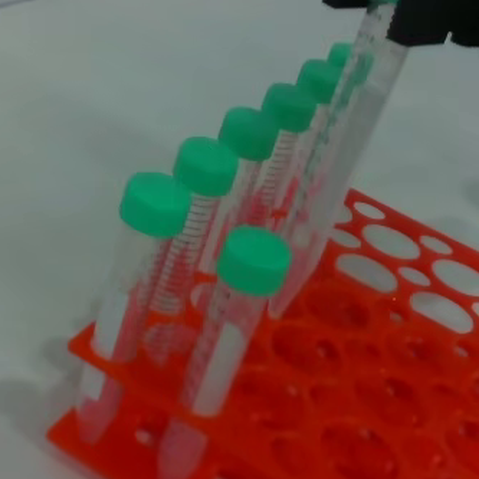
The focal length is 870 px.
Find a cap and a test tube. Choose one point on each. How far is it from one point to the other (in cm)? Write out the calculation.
Cap: at (255, 261), depth ≈ 25.2 cm
Test tube: at (156, 200), depth ≈ 26.1 cm
Difference in the image plane ≈ 3.4 cm
Depth difference = 26.1 - 25.2 = 0.9 cm
Distance = √(difference in the image plane² + depth difference²) = √(3.4² + 0.9²) = 3.5 cm
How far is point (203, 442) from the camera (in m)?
0.297
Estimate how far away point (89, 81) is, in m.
0.568
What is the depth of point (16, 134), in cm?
49.2
